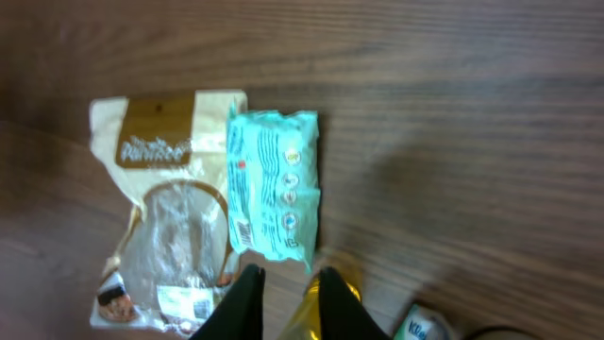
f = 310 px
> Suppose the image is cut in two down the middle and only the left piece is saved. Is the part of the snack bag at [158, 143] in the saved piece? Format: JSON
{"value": "yes"}
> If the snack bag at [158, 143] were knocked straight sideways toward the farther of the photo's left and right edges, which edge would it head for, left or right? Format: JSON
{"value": "right"}
